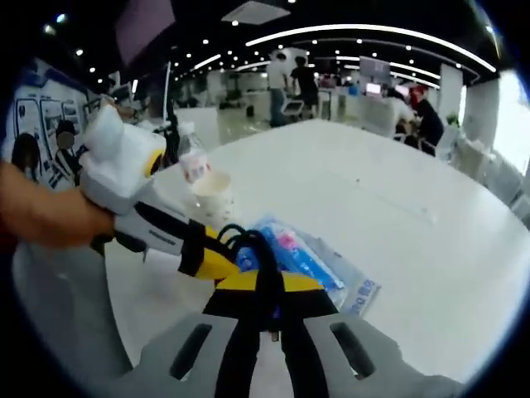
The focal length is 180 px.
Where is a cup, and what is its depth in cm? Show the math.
Position in the image: (216, 209)
Opposite edges: (196, 203), (234, 196)
Size in the image = √((234 − 196)² + (203 − 196)²) = 39 px
True size ≈ 6.6 cm
Distance from the camera = focal length × true size ÷ size in the image = 180 × 6.6 ÷ 39 = 30.5 cm
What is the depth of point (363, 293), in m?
0.177
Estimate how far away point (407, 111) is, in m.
1.393
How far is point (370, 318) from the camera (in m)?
0.157
